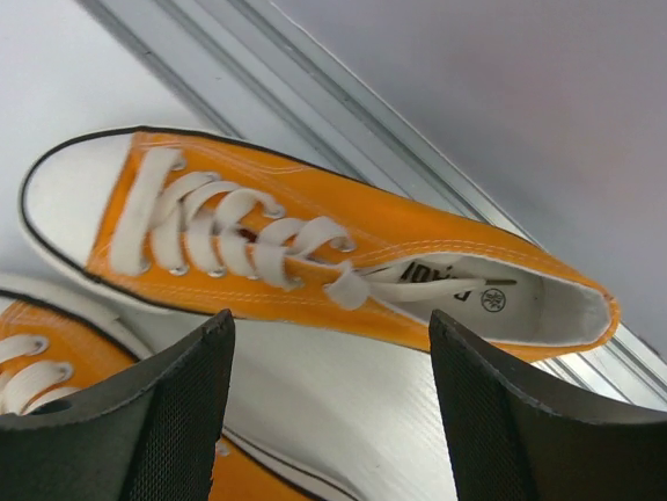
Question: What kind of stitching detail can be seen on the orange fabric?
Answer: Pale stitched lines

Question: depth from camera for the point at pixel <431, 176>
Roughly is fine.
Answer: roughly 24 cm

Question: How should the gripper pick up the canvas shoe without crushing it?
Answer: Grip its side edge gently

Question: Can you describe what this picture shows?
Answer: Two orange canvas shoes with white laces and white toes lie on a pale surface beside a ridged edge, with two dark gripper fingers reaching in from the bottom.

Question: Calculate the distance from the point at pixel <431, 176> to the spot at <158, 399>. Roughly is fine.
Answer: roughly 19 cm

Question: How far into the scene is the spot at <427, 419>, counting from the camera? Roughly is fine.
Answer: roughly 22 cm

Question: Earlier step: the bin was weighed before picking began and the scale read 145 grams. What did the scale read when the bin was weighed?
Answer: 145 grams

